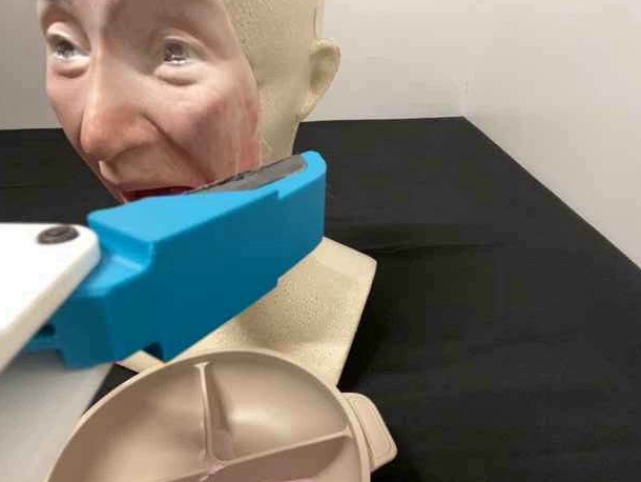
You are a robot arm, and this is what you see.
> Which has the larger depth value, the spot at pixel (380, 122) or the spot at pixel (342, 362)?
spot at pixel (380, 122)
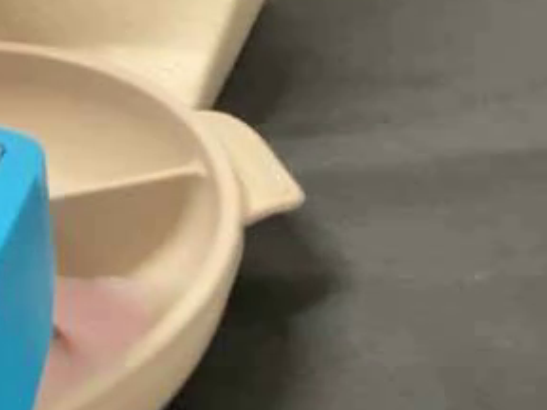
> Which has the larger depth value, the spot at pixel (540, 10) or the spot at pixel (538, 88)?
spot at pixel (540, 10)
